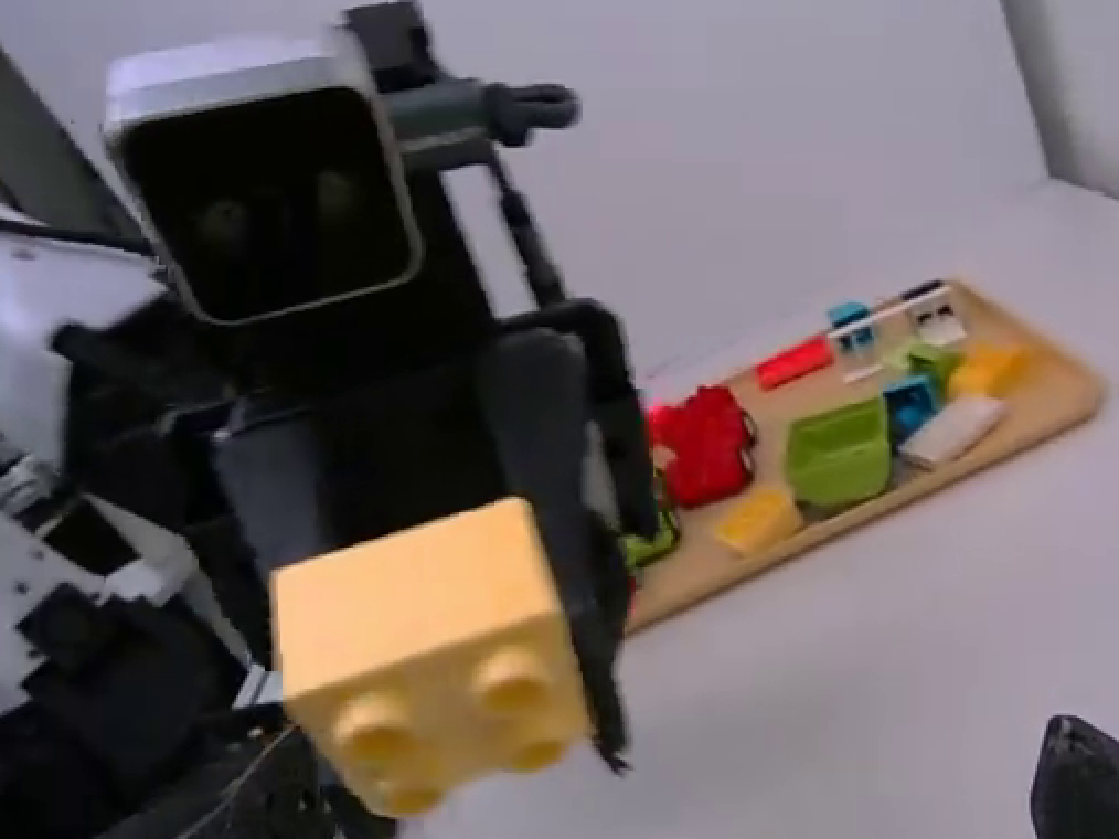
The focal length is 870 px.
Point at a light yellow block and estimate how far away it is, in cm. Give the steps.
Position in the image: (429, 663)
Edges: (288, 709), (564, 623)
Span in the image = sqrt((564 - 288)^2 + (709 - 623)^2) = 289 px
Actual span ≈ 3.3 cm
Depth = focal length * actual span / span in the image = 870 * 3.3 / 289 = 9.9 cm
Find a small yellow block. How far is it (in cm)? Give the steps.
Position in the image: (766, 517)
Edges: (717, 540), (794, 501)
Span in the image = sqrt((794 - 717)^2 + (540 - 501)^2) = 86 px
Actual span ≈ 5.5 cm
Depth = focal length * actual span / span in the image = 870 * 5.5 / 86 = 55.6 cm
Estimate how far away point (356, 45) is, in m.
0.140
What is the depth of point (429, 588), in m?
0.106
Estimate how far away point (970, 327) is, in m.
0.662
